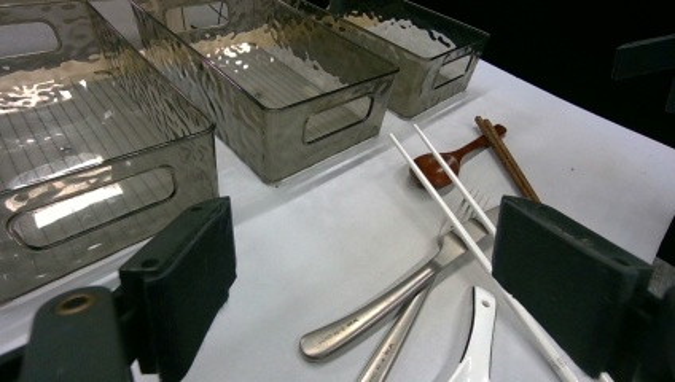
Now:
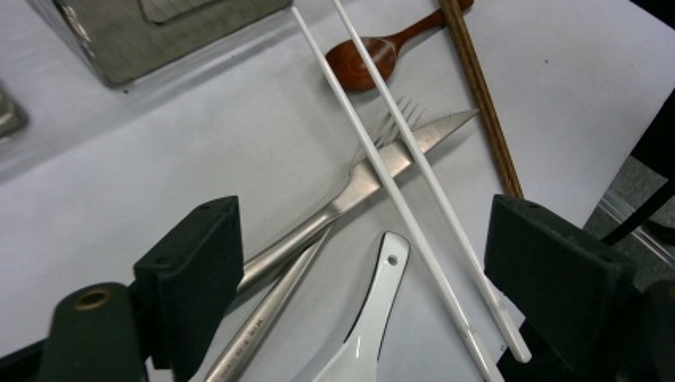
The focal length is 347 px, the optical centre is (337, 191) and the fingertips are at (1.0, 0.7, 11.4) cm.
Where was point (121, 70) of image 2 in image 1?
[279, 172]
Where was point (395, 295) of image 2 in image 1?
[493, 330]
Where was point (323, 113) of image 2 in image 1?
[412, 203]
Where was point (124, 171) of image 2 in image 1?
[280, 237]
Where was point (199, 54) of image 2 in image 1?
[322, 164]
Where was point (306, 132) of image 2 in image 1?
[402, 215]
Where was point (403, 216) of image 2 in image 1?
[486, 273]
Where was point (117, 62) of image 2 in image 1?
[279, 167]
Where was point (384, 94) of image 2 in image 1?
[459, 186]
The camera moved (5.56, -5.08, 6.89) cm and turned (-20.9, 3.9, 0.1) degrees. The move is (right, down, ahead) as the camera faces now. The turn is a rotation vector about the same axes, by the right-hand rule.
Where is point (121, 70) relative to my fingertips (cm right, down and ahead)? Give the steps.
Same point in image 1: (279, 172)
Lens distortion: small
Corrected for the turn = (279, 172) rotated by (20.9, -3.9, -0.1) degrees = (247, 35)
Disparity in x = 247 - 121 = 126 px
Pixels from centre = 247 - 337 = -90 px
Depth = (focal length * move right - pixels from centre * move ahead) / disparity = (347 * 5.56 - (-90) * 6.89) / 126 = (1929.32 - (-620.1)) / 126 = 2549.42 / 126 = 20.2 cm
Right of the camera = (x - centre x) * depth / focal length = (121 - 337) * 20.2 / 347 = -12.6 cm
Down from the camera = (y - centre y) * depth / focal length = (70 - 191) * 20.2 / 347 = -7.0 cm
Offset = (right, down, depth) - fingertips = (-12.6, -7.0, 20.2) - (1.0, 0.7, 11.4) = (-13.6, -7.7, 8.8) cm
Would closing now pinch that exact spot? no
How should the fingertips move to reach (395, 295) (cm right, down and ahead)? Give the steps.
Same point in image 1: (493, 330)
Lens distortion: small
Corrected for the turn = (493, 330) rotated by (20.9, -3.9, -0.1) degrees = (456, 195)
Disparity in y = 195 - 295 = -100 px
Pixels from centre = 195 - 191 = 4 px
Depth = (focal length * move down - pixels from centre * move ahead) / disparity = (347 * (-5.08) - 4 * 6.89) / (-100) = (-1762.76 - 27.56) / (-100) = -1790.32 / (-100) = 17.9 cm
Right of the camera = (x - centre x) * depth / focal length = (395 - 337) * 17.9 / 347 = 3.0 cm
Down from the camera = (y - centre y) * depth / focal length = (295 - 191) * 17.9 / 347 = 5.4 cm
Offset = (right, down, depth) - fingertips = (3.0, 5.4, 17.9) - (1.0, 0.7, 11.4) = (2.0, 4.7, 6.5) cm
Would closing now pinch that exact spot? no
